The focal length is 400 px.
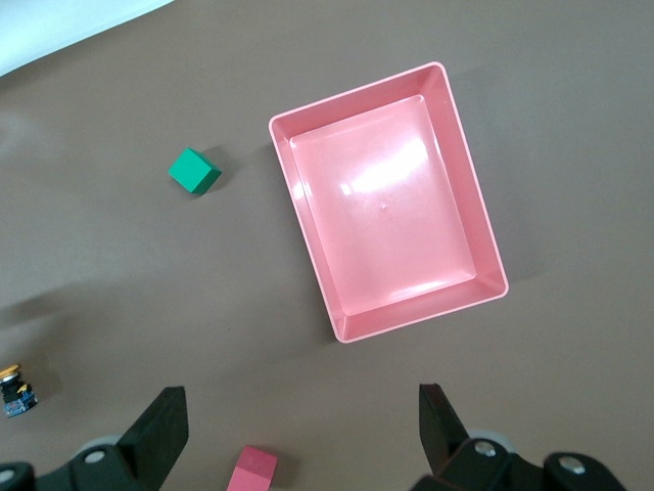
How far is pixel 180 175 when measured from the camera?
1.929ft

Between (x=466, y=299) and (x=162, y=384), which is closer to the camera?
(x=466, y=299)

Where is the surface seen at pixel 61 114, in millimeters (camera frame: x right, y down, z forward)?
(-434, -216, 635)

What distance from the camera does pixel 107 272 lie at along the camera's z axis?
0.66 m

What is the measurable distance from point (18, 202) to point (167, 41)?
0.36m

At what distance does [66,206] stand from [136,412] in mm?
369

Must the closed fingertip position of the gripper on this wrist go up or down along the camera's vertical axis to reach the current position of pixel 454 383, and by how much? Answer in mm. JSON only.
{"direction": "down", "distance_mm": 162}

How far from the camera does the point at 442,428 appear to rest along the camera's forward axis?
0.12 meters

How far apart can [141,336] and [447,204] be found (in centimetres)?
54.7

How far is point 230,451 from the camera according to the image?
67.5 cm

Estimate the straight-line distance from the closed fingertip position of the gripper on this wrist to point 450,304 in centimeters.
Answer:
43.1

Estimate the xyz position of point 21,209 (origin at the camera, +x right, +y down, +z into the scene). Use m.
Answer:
(-0.514, -0.063, 0.654)

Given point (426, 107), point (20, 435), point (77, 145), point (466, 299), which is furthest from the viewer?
point (20, 435)

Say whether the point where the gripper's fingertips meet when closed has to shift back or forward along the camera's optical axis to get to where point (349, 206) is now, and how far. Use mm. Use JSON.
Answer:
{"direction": "forward", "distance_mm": 459}

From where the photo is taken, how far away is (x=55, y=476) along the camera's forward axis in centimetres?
10.4

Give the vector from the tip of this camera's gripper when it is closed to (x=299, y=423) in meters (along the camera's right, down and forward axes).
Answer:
(-0.039, 0.238, 0.499)

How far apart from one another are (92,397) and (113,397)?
3.9 cm

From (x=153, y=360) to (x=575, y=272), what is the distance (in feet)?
2.30

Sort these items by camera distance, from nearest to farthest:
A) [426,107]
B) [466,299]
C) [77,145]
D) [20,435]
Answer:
[466,299], [426,107], [77,145], [20,435]

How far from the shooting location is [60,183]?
0.65m

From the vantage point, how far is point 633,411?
62.9cm

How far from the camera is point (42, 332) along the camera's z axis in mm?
673

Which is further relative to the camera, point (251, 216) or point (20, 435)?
point (20, 435)

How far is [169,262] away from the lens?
0.65 m

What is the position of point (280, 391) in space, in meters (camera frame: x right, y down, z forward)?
(-0.082, 0.241, 0.660)

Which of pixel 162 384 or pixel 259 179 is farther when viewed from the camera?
pixel 162 384
